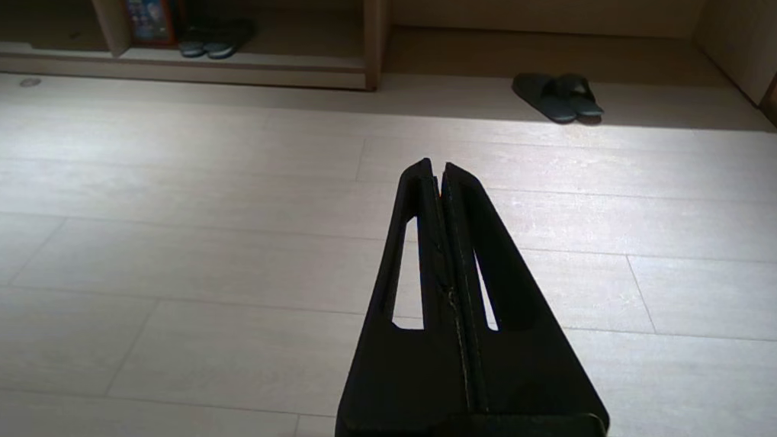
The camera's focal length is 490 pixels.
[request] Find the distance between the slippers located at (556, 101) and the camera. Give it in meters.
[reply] 1.47 m
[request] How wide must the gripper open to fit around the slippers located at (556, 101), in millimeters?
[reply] 224 mm
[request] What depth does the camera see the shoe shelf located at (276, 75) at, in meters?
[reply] 1.53 m
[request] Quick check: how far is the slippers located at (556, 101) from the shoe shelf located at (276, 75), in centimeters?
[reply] 86 cm
